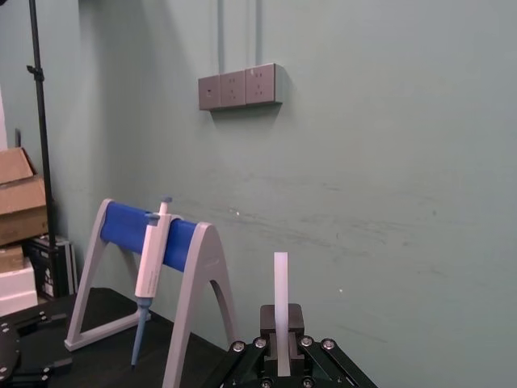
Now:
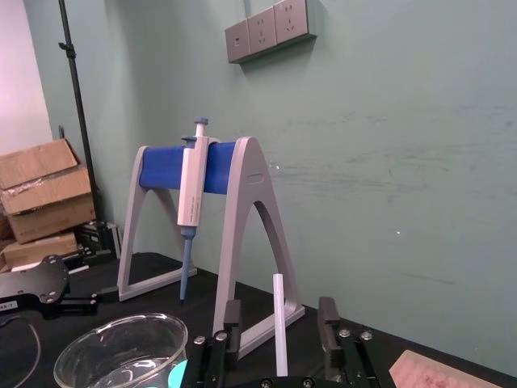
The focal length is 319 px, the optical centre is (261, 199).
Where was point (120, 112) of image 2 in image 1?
[85, 130]
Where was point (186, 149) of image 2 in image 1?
[149, 227]
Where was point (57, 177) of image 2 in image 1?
[9, 187]
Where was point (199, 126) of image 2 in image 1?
[162, 204]
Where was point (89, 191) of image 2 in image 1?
[43, 204]
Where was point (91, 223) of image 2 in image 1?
[42, 237]
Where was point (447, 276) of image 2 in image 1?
[379, 334]
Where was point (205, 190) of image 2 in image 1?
[164, 262]
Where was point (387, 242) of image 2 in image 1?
[330, 297]
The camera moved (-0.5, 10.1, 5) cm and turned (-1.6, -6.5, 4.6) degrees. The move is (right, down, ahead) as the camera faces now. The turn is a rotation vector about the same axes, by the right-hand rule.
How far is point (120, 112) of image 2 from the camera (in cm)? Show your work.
In image 1: (85, 130)
Lens distortion: small
Corrected for the turn = (85, 130) rotated by (1.6, 6.5, -4.6) degrees = (124, 137)
Parallax in y = 137 − 112 = 25 px
Pixels from centre = 137 − 199 = -62 px
Depth = (focal length × move down − pixels from centre × move ahead) / parallax = (319 × 10.1 − (-62) × 5) / 25 = (3221.9 − (-310)) / 25 = 3531.9 / 25 = 141.3 cm
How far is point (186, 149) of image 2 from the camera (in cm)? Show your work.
In image 1: (149, 227)
Lens distortion: small
Corrected for the turn = (149, 227) rotated by (1.6, 6.5, -4.6) degrees = (191, 224)
Parallax in y = 224 − 149 = 75 px
Pixels from centre = 224 − 199 = 25 px
Depth = (focal length × move down − pixels from centre × move ahead) / parallax = (319 × 10.1 − 25 × 5) / 75 = (3221.9 − 125) / 75 = 3096.9 / 75 = 41.3 cm
